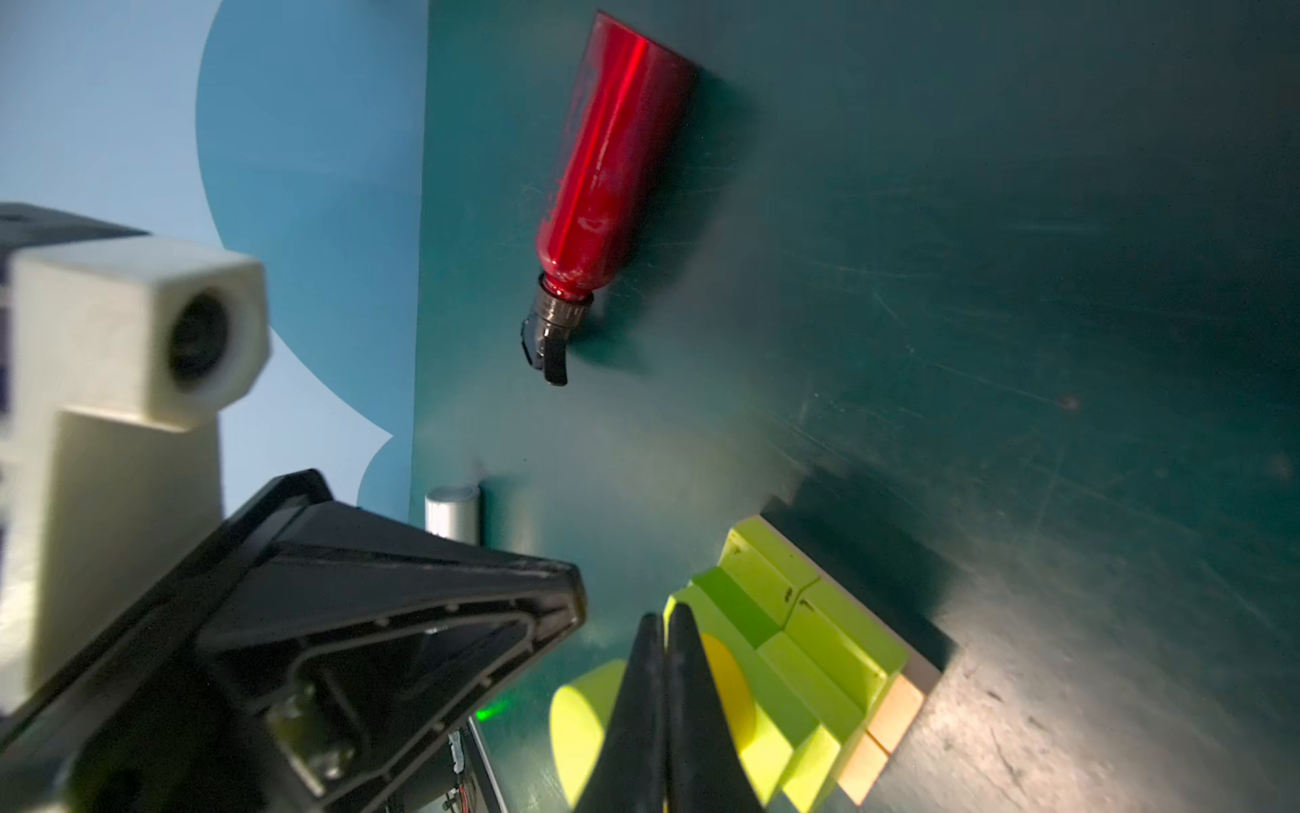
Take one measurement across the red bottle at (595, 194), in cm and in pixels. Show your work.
Physical span ≈ 16.0 cm
Edge pixels: (538, 368), (647, 39)
Span in the image = √((647 − 538)² + (368 − 39)²) = 347 px
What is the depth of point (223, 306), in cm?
9.6
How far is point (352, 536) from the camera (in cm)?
11.9
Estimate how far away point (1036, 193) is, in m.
0.118
